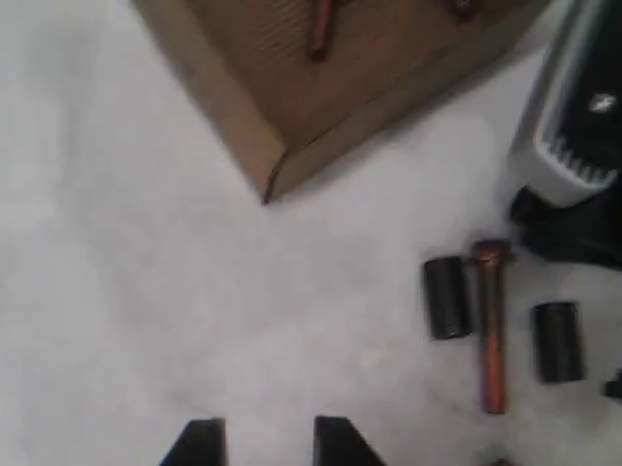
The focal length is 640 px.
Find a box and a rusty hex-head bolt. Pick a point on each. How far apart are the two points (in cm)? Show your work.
Box: at (285, 111), depth ≈ 29.8 cm
Rusty hex-head bolt: at (491, 257), depth ≈ 28.4 cm
Offset across the image ≈ 11.3 cm
Depth offset = 29.8 - 28.4 = 1.4 cm
Total distance = sqrt(offset across the image^2 + depth offset^2) = sqrt(11.3^2 + 1.4^2) = 11.4 cm
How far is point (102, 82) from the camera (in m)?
0.293
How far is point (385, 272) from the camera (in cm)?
29.0
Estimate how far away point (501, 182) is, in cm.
30.6
